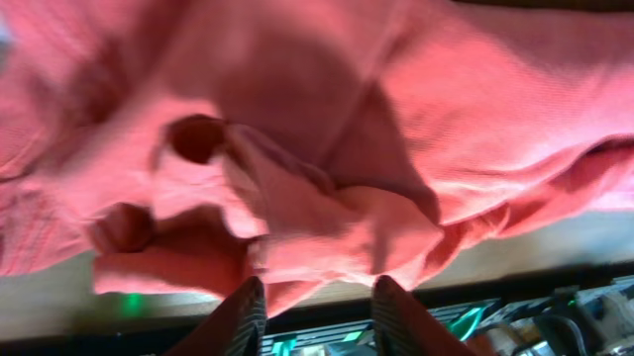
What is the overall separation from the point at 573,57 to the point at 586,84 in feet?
0.04

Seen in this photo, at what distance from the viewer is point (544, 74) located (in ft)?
0.37

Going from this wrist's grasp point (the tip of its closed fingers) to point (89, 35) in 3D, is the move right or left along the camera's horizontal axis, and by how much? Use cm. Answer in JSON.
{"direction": "left", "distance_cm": 7.0}

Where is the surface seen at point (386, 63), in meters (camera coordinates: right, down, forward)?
(0.023, -0.040, 0.111)

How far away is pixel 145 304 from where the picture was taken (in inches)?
9.34

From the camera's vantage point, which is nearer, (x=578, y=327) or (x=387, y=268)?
(x=387, y=268)

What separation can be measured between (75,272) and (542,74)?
10.07 inches

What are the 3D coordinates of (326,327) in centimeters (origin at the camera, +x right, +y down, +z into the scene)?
(0.7, 14.7, 31.7)

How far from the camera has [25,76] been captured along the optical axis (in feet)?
0.34

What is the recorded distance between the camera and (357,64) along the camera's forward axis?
0.11m

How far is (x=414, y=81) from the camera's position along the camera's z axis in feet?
0.38

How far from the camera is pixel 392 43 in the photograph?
0.11 metres

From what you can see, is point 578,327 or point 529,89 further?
point 578,327

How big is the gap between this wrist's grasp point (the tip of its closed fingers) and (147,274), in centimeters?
8.4

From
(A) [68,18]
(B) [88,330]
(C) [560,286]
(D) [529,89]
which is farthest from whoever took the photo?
(C) [560,286]

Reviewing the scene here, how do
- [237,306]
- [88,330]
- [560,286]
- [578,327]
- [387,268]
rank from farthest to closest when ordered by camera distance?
1. [560,286]
2. [578,327]
3. [88,330]
4. [387,268]
5. [237,306]

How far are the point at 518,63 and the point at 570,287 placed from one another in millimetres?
446

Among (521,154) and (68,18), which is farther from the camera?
(521,154)

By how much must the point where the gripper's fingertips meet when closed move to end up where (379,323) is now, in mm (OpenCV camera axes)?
(17, 5, -10)

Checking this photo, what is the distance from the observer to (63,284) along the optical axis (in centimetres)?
19.7

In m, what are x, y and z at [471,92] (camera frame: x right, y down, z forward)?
(0.055, -0.032, 0.117)

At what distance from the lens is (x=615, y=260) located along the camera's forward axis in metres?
0.46

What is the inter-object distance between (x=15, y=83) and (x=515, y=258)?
420 mm

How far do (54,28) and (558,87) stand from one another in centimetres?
16.9

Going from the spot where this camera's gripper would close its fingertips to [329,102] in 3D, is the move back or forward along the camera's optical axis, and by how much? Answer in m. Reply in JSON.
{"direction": "forward", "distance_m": 0.022}

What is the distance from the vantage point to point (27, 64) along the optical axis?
0.332 feet

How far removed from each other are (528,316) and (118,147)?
0.51 m
